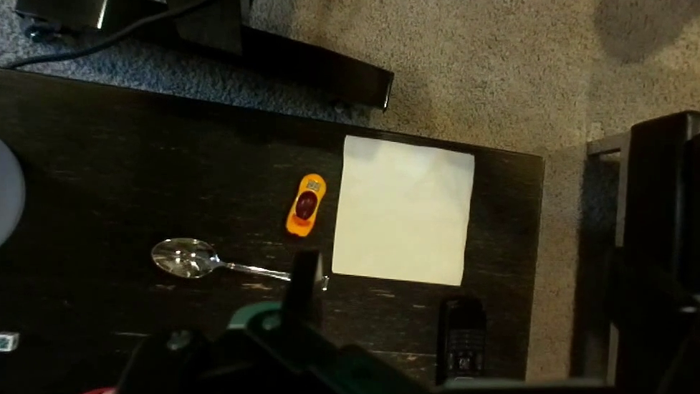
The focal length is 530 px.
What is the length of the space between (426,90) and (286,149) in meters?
0.555

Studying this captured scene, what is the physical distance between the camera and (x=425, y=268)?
0.644 m

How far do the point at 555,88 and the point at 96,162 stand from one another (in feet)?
3.118

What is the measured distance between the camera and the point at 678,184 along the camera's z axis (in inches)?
34.72

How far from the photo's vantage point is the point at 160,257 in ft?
1.918

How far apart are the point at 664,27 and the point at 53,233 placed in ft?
4.287

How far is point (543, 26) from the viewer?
116.1 cm

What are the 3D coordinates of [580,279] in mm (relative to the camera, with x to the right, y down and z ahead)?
(504, 179, 1130)

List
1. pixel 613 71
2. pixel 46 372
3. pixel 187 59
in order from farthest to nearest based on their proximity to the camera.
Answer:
pixel 613 71, pixel 187 59, pixel 46 372

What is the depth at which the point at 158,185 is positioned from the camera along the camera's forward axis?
599 mm

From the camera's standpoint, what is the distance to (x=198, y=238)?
0.600 meters

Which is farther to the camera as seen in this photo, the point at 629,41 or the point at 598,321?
the point at 629,41

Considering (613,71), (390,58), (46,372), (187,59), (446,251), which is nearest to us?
(46,372)

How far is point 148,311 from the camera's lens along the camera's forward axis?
57.7cm

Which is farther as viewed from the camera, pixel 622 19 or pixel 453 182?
pixel 622 19

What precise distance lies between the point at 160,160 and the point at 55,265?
6.11 inches

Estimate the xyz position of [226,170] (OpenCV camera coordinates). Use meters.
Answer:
(-0.142, -0.031, 0.614)

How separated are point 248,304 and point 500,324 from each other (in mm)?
311

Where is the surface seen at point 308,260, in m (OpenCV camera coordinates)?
(-0.012, 0.018, 0.149)

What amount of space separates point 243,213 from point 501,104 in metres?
0.721

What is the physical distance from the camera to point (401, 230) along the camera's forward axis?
64.4 cm

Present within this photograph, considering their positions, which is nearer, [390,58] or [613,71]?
[390,58]

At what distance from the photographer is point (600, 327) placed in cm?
108.3
